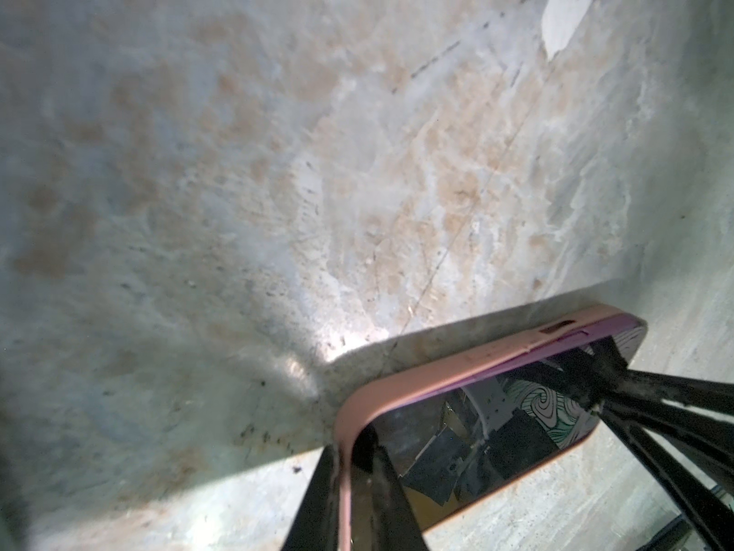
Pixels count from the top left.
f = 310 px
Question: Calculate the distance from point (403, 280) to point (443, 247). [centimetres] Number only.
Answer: 1.6

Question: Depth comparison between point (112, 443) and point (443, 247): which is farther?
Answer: point (443, 247)

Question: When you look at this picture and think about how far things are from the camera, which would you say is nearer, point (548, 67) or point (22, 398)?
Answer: point (22, 398)

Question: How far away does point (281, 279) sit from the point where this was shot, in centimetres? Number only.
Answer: 7.7

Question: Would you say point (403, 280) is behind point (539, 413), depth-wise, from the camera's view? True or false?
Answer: false

